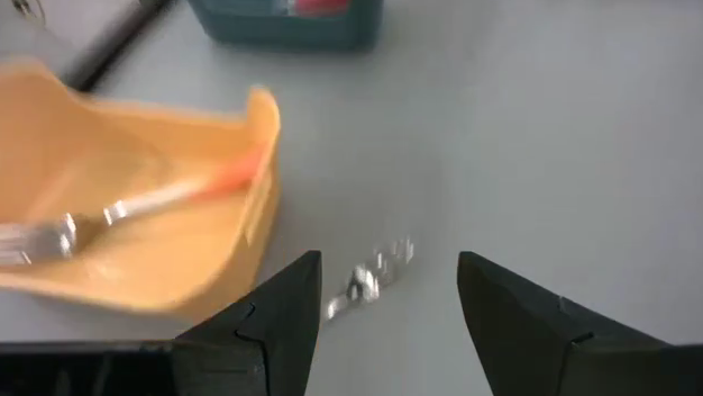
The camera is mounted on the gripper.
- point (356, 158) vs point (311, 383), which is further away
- It's point (356, 158).
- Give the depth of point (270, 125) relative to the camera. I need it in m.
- Close to 0.23 meters.
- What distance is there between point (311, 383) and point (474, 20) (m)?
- Somewhere around 0.38 meters.
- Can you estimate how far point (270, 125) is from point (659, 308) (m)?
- About 0.27 meters.
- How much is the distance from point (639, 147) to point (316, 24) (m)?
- Just about 0.30 meters.
